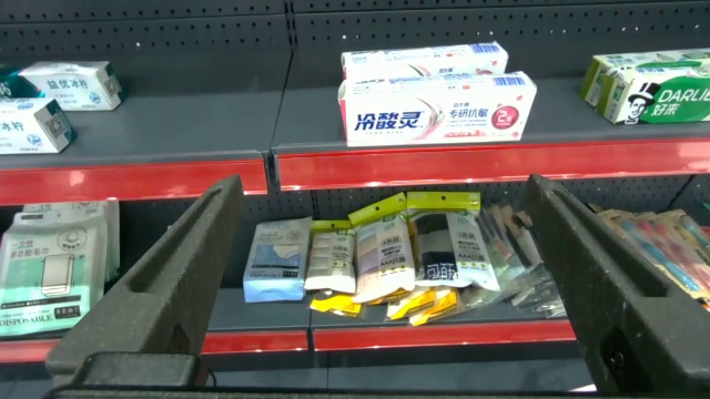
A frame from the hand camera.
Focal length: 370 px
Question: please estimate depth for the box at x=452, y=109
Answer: 34.8 cm

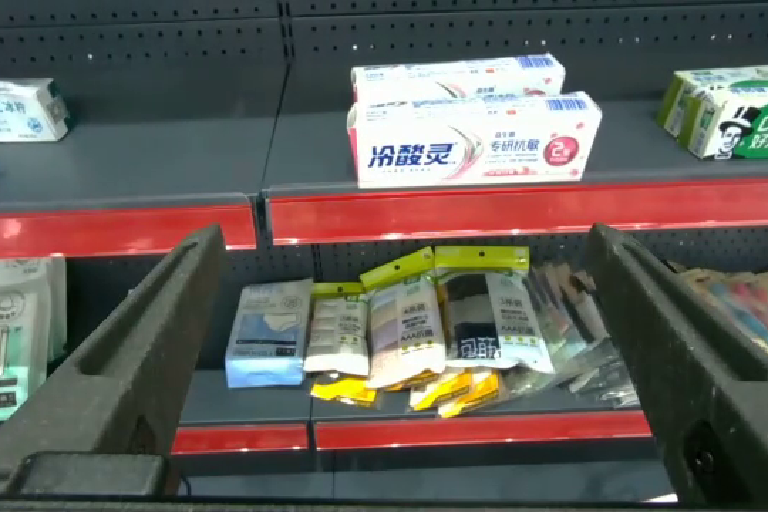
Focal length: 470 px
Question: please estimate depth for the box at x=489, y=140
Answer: 34.7 cm

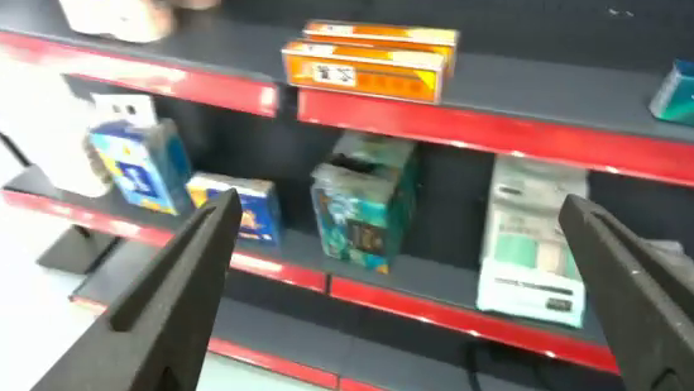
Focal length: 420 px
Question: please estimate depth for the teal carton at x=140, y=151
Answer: 75.3 cm

